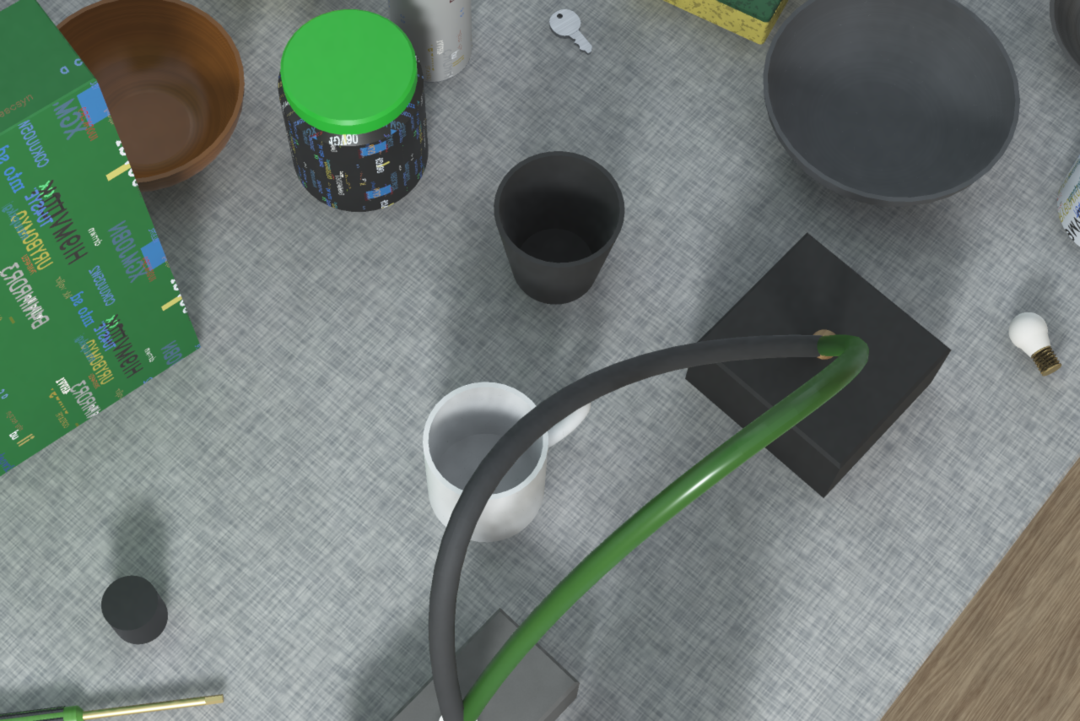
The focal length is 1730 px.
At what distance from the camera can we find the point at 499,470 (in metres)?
0.808

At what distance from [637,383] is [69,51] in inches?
16.48

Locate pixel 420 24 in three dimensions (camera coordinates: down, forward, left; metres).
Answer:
(-0.209, 1.076, 0.074)

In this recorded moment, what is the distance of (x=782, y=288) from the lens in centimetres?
102.8

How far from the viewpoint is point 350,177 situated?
41.55 inches

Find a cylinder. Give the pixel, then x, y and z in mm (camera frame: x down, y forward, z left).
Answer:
(134, 609), at (139, 965, 227)

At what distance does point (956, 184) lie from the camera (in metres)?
1.090

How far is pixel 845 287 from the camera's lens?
40.51 inches

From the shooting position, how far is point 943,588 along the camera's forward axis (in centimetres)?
101.6

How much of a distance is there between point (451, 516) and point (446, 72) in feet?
1.367

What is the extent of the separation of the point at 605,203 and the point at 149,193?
29.5 cm

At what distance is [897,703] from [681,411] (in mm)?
834

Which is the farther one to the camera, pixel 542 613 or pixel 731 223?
pixel 731 223

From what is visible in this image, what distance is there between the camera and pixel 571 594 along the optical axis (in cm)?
80.2

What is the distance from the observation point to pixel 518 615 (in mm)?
1003

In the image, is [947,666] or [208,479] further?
[947,666]

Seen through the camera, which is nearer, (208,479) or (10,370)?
(10,370)

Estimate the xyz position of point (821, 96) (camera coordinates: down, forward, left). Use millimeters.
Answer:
(-174, 1140, -186)

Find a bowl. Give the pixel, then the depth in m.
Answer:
[161, 83], 1.130 m
